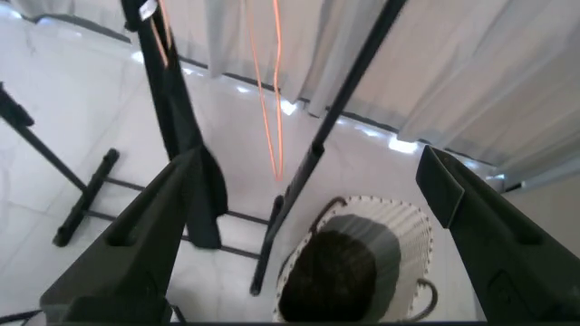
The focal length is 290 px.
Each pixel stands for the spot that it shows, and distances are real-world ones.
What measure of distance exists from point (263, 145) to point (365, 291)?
74.8cm

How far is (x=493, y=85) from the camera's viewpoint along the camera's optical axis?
1191mm

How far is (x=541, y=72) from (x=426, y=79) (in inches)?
16.31

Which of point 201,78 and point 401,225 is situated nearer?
point 401,225

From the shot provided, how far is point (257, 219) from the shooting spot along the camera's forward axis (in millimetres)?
1203

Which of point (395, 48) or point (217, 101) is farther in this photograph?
point (217, 101)

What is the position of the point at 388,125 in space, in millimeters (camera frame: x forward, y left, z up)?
(1535, -532, 193)

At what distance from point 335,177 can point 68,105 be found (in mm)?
1241

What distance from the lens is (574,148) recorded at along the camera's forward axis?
4.224ft

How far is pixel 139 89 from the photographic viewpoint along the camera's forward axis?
137.9 centimetres

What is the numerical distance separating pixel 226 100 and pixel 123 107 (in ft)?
1.520

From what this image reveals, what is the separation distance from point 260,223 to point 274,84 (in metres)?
0.697

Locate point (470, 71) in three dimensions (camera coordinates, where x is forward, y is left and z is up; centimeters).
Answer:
(116.9, -74.3, 36.5)

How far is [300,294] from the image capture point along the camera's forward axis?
106.8 cm

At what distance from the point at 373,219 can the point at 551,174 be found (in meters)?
0.822

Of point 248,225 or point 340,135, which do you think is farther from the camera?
point 340,135

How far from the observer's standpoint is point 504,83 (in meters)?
1.170

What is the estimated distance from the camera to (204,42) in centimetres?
139.6

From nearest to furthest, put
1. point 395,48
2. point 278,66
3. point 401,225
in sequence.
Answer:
point 401,225, point 395,48, point 278,66

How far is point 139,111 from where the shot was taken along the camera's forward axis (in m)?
1.326

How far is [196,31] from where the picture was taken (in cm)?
136.9

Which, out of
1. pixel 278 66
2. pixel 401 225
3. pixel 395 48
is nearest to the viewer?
pixel 401 225

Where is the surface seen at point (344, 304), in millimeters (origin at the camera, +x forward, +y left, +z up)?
(1055, -210, -518)
